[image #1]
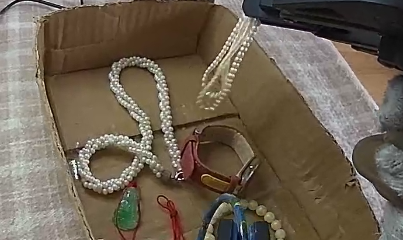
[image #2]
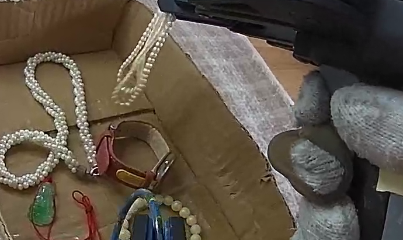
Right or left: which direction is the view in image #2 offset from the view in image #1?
right
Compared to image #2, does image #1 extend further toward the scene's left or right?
left
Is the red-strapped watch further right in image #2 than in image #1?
no
